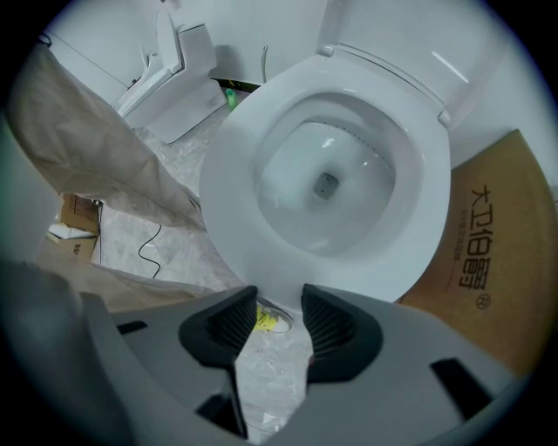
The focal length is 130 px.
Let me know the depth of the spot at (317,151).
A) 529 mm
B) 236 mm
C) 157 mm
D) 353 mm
D
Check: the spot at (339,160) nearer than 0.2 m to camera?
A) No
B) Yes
A
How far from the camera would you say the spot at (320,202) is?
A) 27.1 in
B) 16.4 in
B
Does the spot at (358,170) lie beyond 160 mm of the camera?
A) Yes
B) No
A
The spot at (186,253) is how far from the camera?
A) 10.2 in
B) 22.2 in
B
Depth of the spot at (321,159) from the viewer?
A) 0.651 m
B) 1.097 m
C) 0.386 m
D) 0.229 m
C
